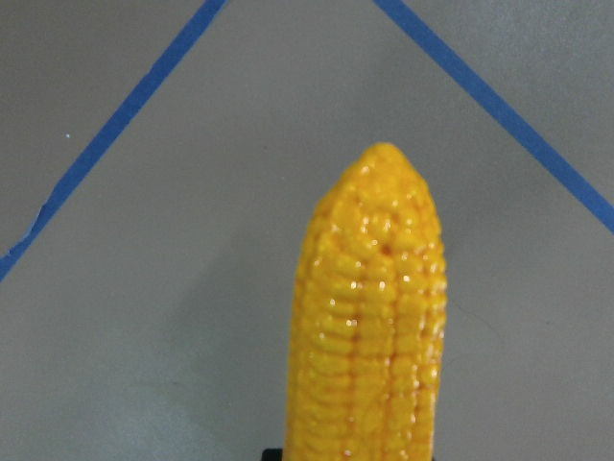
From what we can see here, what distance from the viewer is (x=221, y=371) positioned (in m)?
0.270

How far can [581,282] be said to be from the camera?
25.2 cm

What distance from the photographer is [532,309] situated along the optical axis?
255mm

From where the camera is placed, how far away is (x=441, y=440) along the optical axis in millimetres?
270

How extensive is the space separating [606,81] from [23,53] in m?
0.312

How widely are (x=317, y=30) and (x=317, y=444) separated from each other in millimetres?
200

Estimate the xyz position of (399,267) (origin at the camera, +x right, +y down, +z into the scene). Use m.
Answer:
(0.027, 0.011, 0.130)

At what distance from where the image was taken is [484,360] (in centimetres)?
26.1

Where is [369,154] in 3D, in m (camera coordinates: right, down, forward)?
(0.022, -0.026, 0.155)

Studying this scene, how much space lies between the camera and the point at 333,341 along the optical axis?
0.415 ft

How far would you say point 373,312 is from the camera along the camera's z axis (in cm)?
12.6

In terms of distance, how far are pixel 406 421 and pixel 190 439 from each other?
0.641 feet

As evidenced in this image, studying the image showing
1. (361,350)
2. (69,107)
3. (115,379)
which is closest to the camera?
(361,350)

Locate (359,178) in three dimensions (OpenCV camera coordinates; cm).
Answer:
(1.7, -1.6, 14.3)

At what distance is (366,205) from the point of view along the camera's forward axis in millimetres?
135

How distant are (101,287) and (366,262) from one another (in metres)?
0.193

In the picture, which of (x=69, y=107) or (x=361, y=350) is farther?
(x=69, y=107)

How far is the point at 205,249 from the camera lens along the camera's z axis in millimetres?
258

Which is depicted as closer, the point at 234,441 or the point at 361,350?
the point at 361,350

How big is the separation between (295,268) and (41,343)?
0.162 meters

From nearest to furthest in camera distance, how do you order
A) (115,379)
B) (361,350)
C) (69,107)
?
(361,350)
(69,107)
(115,379)

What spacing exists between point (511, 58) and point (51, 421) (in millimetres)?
344

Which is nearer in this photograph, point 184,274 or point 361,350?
point 361,350
